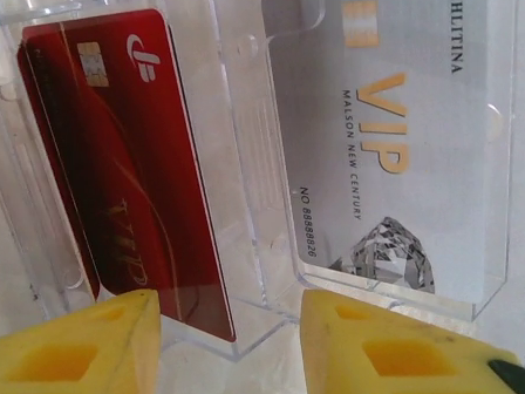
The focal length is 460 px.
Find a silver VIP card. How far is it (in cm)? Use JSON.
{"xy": [377, 59], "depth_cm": 11.1}
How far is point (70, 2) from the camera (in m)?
0.134
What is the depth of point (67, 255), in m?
0.144
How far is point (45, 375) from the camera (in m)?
0.073
